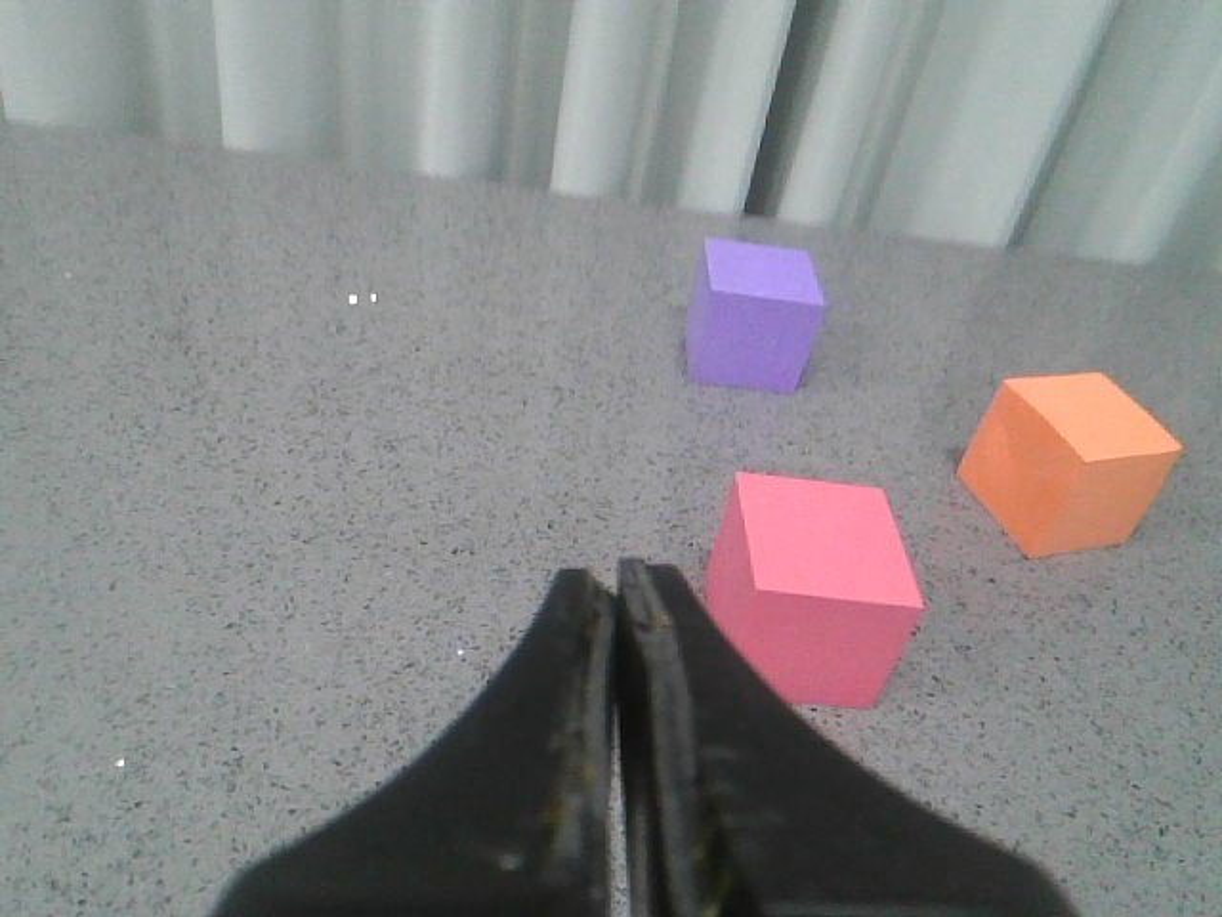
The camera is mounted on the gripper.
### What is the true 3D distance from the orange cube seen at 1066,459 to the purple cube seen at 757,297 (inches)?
That's roughly 6.5 inches.

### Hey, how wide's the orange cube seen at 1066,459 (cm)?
Just about 8.9 centimeters.

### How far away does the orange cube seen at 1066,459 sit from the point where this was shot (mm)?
420 millimeters.

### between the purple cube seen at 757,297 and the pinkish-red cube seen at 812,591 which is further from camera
Farther: the purple cube

